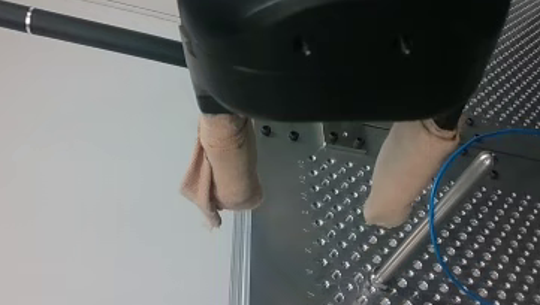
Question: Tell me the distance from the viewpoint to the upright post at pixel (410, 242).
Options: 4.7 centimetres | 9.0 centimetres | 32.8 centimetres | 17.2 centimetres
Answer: 32.8 centimetres

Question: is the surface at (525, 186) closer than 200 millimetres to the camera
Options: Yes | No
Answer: No

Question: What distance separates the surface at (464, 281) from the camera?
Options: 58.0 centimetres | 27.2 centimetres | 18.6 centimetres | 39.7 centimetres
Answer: 39.7 centimetres

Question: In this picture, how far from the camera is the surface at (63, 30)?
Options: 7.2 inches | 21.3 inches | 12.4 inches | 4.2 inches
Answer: 21.3 inches

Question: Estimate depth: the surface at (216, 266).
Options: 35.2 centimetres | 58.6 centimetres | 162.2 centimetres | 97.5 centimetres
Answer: 35.2 centimetres

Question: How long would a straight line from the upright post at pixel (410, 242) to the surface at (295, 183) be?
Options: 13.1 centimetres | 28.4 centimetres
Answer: 13.1 centimetres

